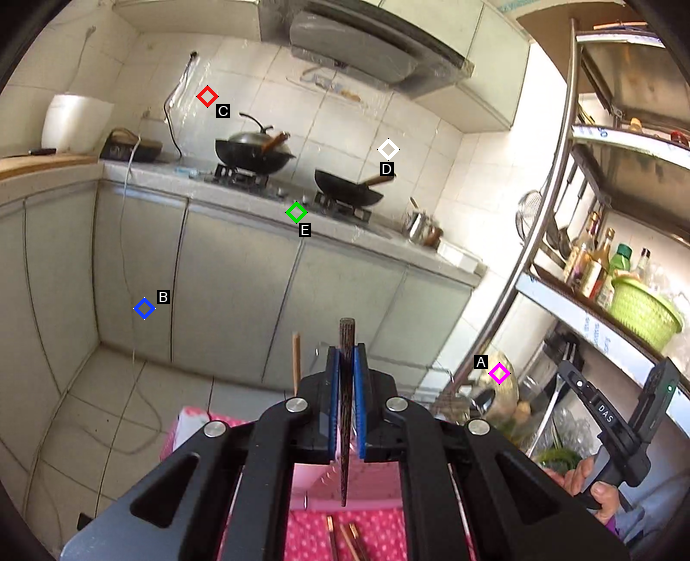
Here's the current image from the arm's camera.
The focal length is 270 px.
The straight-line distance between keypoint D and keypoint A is 48.0 inches.
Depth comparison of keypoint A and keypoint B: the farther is keypoint B.
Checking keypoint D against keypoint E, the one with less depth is keypoint E.
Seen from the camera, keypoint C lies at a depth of 36.8 inches.
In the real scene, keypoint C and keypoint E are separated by 35.6 inches, point to point.
